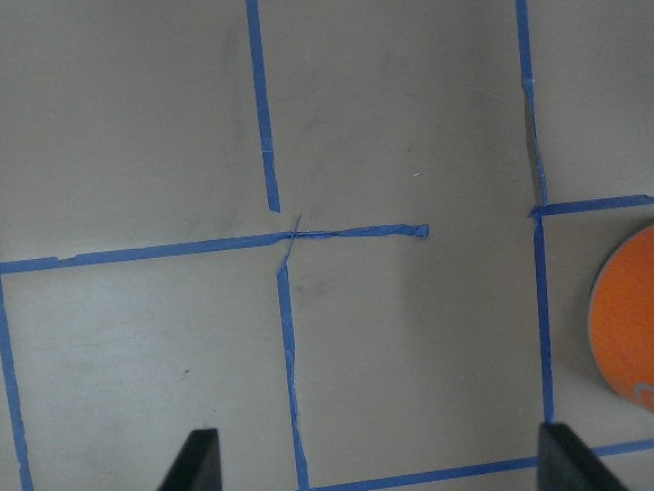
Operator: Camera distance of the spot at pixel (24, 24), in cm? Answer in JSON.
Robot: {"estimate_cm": 43.9}
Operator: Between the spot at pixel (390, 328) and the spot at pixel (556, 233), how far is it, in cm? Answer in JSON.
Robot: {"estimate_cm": 17.5}
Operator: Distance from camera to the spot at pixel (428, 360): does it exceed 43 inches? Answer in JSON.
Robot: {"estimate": false}
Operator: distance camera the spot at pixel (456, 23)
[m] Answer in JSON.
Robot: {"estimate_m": 0.459}
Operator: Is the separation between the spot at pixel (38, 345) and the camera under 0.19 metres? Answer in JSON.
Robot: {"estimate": false}
